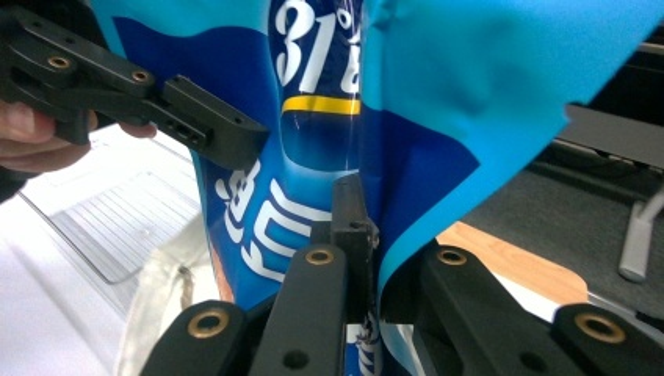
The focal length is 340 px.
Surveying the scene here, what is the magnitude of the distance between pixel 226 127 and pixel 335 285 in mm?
88

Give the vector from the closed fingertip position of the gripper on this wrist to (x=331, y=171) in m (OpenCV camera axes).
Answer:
(-0.009, -0.013, 0.014)

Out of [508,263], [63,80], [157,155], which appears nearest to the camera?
[63,80]

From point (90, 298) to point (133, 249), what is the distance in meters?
0.070

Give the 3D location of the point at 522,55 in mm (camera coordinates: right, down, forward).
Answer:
(28, -19, 49)

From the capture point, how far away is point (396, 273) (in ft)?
0.262

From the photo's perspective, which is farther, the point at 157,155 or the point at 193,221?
the point at 157,155

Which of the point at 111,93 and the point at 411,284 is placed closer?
the point at 411,284

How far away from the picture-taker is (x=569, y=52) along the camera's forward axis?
0.045 meters

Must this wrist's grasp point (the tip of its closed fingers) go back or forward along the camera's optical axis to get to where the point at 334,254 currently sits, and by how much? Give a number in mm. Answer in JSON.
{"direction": "back", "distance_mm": 39}

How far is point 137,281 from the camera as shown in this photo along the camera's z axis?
0.375 meters

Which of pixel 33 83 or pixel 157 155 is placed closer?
pixel 33 83

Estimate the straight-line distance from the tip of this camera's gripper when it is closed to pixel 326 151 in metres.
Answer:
0.025

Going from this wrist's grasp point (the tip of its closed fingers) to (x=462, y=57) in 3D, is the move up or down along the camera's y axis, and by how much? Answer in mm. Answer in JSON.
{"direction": "up", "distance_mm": 28}

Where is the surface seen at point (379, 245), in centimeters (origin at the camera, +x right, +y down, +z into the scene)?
(1.2, 1.4, 8.3)

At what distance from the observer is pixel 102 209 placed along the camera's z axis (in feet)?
1.527

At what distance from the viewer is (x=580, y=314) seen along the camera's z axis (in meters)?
0.055

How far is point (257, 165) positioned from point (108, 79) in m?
0.061

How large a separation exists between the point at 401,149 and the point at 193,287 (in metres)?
0.254

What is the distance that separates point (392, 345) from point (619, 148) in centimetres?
169.9

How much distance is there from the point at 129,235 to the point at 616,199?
6.110 feet

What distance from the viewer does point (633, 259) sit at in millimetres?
1193

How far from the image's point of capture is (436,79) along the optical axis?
2.50 inches

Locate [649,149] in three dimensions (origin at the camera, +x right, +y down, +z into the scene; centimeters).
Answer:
(120.1, -14.4, 127.8)

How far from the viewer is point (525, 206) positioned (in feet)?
4.801

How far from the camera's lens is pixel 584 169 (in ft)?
5.533

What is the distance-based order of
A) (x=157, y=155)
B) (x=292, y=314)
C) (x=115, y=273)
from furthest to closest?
(x=157, y=155), (x=115, y=273), (x=292, y=314)
